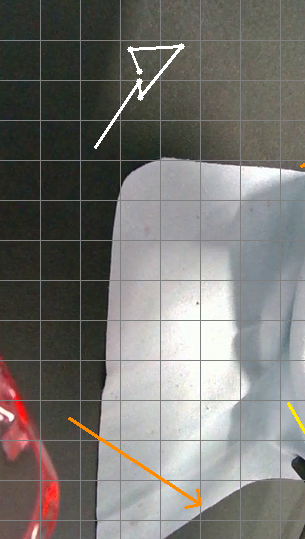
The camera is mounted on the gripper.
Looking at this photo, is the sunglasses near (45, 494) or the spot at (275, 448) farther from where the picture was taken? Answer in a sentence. The spot at (275, 448) sits farther back.
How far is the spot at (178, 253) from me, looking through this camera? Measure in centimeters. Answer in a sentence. It's about 10.0cm away.
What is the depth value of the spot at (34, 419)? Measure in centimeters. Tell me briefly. About 9.2cm from the camera.
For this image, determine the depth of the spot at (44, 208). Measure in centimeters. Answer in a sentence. I'd say 7.6cm.
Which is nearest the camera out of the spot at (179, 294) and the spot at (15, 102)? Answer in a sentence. The spot at (15, 102) is in front.
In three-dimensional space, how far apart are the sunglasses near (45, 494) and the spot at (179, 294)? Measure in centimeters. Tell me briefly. Straight line: 6.6cm.
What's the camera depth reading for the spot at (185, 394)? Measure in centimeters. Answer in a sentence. The camera is 12.2cm from the spot at (185, 394).
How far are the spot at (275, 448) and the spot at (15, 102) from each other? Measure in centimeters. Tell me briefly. About 16.6cm, straight-line.
